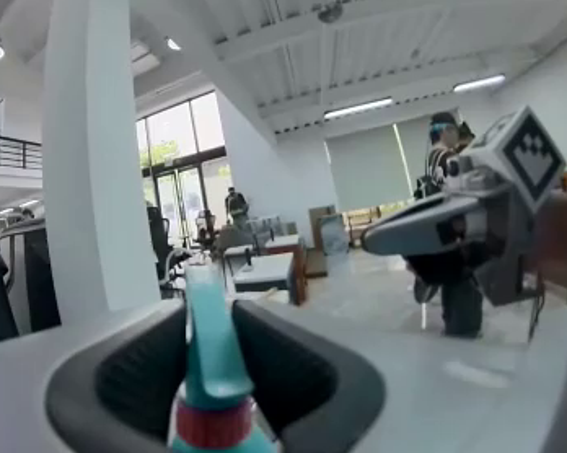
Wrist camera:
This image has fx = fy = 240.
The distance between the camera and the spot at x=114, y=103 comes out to 2 feet.
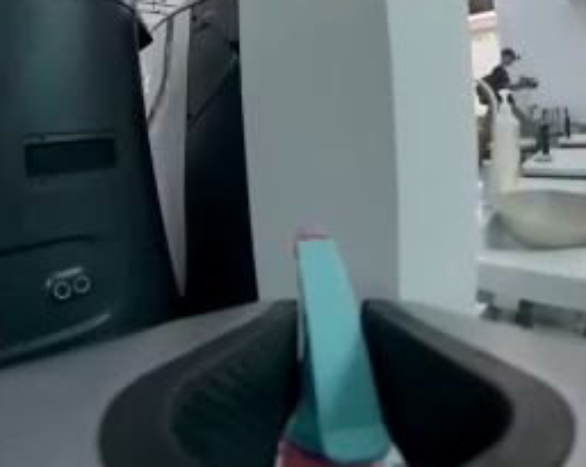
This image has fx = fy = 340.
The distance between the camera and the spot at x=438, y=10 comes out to 1 foot.
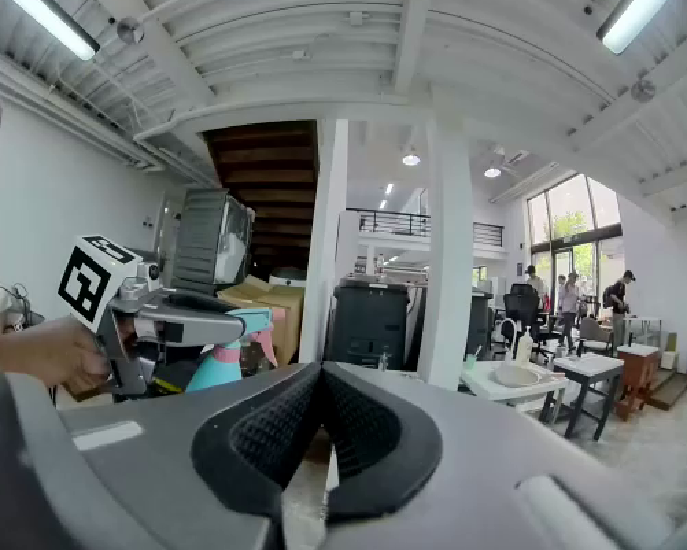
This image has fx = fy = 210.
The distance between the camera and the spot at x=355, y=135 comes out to 18 feet.
